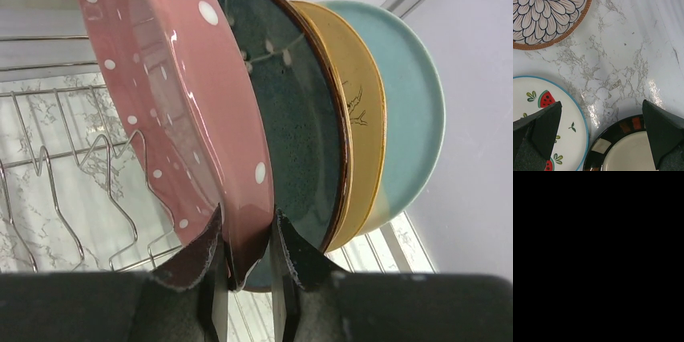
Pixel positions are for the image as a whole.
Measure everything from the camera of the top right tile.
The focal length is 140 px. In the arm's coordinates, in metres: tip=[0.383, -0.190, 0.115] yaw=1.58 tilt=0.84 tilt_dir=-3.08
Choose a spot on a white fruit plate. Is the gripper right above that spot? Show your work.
White fruit plate: pixel (521, 105)
Where the gripper would land: (605, 95)
Offset right in the image ≈ -0.152 m
Offset up in the image ≈ -0.017 m
Image right, in the arm's axes = (cos(yaw), sin(yaw)) = (cos(1.58), sin(1.58)) = (-0.009, 1.000)
Image up, in the arm's axes = (-sin(yaw), cos(yaw)) = (-1.000, -0.009)
Move = offset right × image right + offset up × image up = -0.152 × (-0.009, 1.000) + (-0.017) × (-1.000, -0.009) = (0.018, -0.152) m
Target = tip + move = (0.383, -0.190) + (0.018, -0.152) = (0.401, -0.342) m
Length of the move = √(0.018² + (-0.152)²) = 0.153 m
Lined up (within 0.02 m)? 0.153 ≥ 0.02, so no
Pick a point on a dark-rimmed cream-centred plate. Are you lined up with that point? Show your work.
Dark-rimmed cream-centred plate: pixel (629, 151)
Where the gripper would land: (605, 95)
Offset right in the image ≈ 0.042 m
Offset up in the image ≈ -0.099 m
Image right, in the arm's axes = (cos(yaw), sin(yaw)) = (cos(1.58), sin(1.58)) = (-0.009, 1.000)
Image up, in the arm's axes = (-sin(yaw), cos(yaw)) = (-1.000, -0.009)
Move = offset right × image right + offset up × image up = 0.042 × (-0.009, 1.000) + (-0.099) × (-1.000, -0.009) = (0.099, 0.043) m
Target = tip + move = (0.383, -0.190) + (0.099, 0.043) = (0.482, -0.147) m
Length of the move = √(0.099² + 0.043²) = 0.108 m
Lined up (within 0.02 m)? 0.108 ≥ 0.02, so no
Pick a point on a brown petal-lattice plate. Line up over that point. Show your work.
Brown petal-lattice plate: pixel (536, 18)
Where the gripper would land: (605, 95)
Offset right in the image ≈ -0.115 m
Offset up in the image ≈ 0.131 m
Image right, in the arm's axes = (cos(yaw), sin(yaw)) = (cos(1.58), sin(1.58)) = (-0.009, 1.000)
Image up, in the arm's axes = (-sin(yaw), cos(yaw)) = (-1.000, -0.009)
Move = offset right × image right + offset up × image up = -0.115 × (-0.009, 1.000) + 0.131 × (-1.000, -0.009) = (-0.130, -0.116) m
Target = tip + move = (0.383, -0.190) + (-0.130, -0.116) = (0.253, -0.306) m
Length of the move = √((-0.130)² + (-0.116)²) = 0.174 m
Lined up to begin with (within 0.02 m)? 0.174 ≥ 0.02, so no
